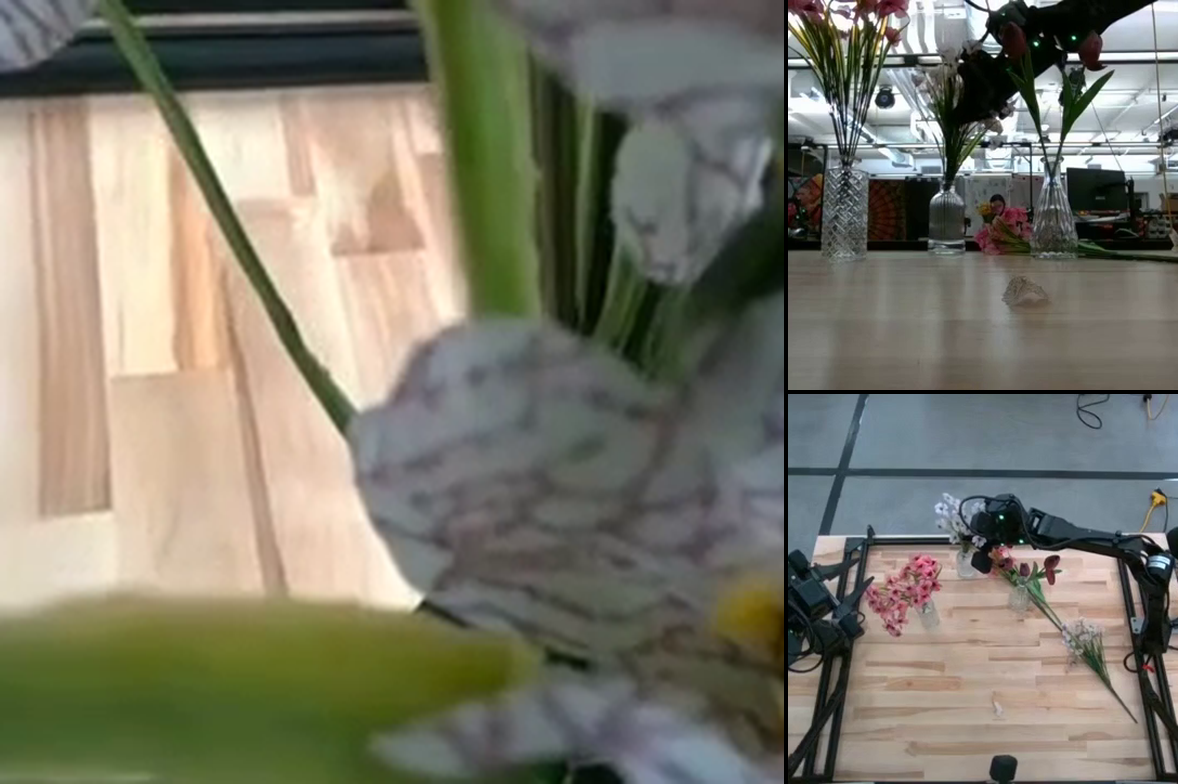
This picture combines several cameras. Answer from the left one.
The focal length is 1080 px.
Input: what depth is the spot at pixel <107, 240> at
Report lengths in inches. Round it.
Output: 17 inches
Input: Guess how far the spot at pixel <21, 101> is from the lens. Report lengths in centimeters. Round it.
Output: 46 centimeters
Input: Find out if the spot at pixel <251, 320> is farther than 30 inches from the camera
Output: no
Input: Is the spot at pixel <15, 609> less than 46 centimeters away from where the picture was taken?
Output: yes
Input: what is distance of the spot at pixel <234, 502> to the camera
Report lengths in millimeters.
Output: 360 millimeters
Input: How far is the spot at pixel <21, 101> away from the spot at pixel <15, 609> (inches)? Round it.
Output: 9 inches
